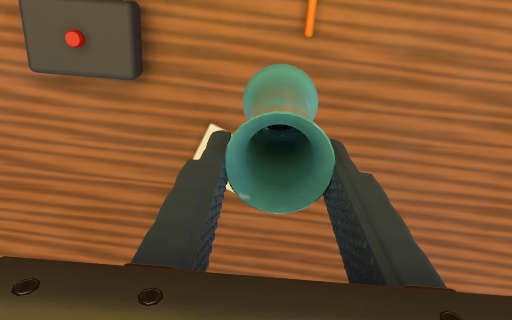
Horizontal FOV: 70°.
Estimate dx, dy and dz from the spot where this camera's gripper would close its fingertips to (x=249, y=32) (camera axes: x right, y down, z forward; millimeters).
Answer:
(-19, -155, 244)

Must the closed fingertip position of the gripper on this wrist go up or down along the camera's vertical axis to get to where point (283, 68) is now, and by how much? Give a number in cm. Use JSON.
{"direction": "up", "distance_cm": 6.6}

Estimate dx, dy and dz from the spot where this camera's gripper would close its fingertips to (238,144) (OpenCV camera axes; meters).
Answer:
(-0.019, -0.004, -0.036)

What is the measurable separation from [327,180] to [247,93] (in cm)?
13.4

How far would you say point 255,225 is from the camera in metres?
0.557

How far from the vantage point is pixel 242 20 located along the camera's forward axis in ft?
1.465

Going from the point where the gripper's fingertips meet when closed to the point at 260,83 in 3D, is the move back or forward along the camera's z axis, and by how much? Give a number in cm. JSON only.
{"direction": "forward", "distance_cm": 6.5}

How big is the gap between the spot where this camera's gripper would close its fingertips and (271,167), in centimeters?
0.8

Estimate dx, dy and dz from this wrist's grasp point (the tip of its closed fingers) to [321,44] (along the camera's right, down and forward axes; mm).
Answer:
(71, -141, 247)

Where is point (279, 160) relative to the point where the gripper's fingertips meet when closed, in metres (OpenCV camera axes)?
(0.003, 0.003, 0.015)

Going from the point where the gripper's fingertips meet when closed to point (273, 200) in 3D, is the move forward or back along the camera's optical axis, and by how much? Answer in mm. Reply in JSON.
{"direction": "back", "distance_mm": 26}

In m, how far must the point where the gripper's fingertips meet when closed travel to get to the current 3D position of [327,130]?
0.303

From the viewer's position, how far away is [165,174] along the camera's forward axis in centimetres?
52.8

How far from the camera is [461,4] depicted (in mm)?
433

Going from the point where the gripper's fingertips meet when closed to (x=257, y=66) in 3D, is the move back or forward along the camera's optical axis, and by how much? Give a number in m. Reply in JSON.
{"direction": "forward", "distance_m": 0.259}

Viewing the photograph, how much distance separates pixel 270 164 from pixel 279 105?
1.42 inches

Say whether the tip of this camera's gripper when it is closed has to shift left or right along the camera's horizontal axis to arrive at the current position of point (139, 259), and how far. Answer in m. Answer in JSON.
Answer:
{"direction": "left", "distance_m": 0.042}

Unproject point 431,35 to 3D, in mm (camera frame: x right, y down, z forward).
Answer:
(216, -153, 447)

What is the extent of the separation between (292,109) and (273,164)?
0.122 ft

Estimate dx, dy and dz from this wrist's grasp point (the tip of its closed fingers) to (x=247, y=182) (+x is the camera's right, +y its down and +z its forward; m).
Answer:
(-0.015, 0.014, -0.027)
